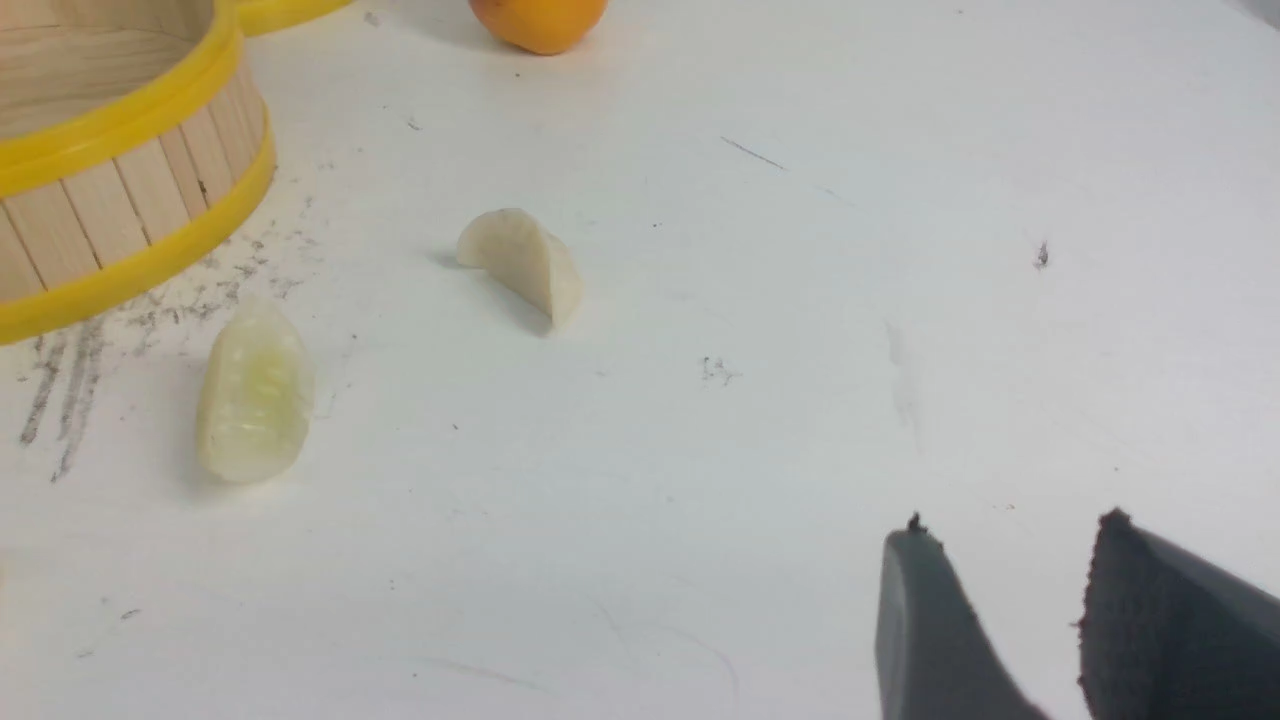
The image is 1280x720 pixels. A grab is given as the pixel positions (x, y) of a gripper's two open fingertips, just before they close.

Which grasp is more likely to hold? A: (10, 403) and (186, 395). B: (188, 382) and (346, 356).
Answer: B

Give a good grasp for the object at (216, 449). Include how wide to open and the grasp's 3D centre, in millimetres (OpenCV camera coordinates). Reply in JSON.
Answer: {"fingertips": [[178, 413], [338, 402]], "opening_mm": 48, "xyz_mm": [-126, 10, 287]}

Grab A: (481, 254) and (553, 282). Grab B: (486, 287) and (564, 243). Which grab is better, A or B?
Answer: B

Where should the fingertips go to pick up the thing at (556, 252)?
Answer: [[476, 308], [586, 237]]

